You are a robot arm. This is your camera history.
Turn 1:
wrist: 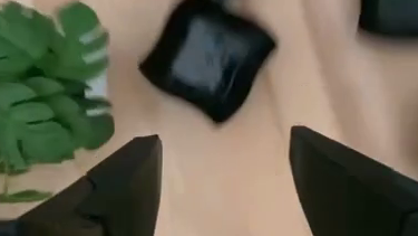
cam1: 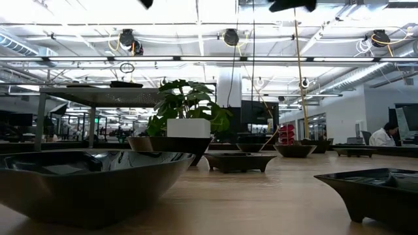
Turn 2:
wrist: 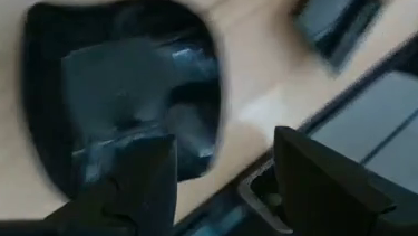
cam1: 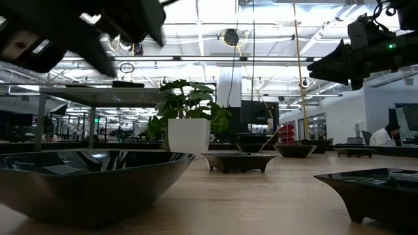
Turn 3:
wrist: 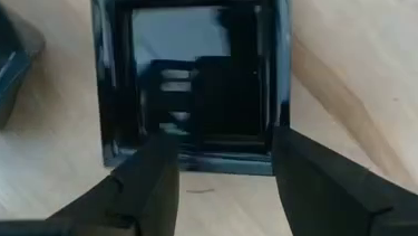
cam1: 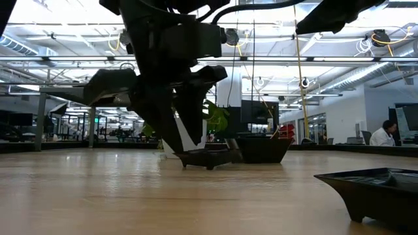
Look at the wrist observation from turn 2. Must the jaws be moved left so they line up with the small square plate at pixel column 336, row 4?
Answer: no
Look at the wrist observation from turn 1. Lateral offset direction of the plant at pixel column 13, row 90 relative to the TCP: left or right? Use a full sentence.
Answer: With respect to the fingers, the plant at pixel column 13, row 90 is located on the left.
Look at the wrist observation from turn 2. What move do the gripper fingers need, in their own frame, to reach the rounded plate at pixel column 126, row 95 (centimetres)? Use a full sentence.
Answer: The gripper-frame move from the fingertips to the rounded plate at pixel column 126, row 95 is 3.3 centimeters left, 0.3 centimeters up and 2.7 centimeters forward.
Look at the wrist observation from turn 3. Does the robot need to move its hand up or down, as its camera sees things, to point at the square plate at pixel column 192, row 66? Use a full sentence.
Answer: Judging by the wrist camera, the tool tip reaches alignment with the square plate at pixel column 192, row 66 by moving up.
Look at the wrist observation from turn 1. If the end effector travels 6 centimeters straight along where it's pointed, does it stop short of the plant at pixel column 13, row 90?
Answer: yes
